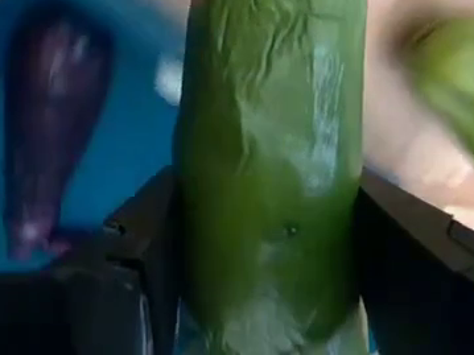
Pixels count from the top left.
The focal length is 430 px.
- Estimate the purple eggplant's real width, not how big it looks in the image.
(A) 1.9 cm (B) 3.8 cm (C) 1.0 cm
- B
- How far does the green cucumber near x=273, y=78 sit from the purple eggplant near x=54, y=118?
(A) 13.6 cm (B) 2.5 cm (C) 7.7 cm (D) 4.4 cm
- A
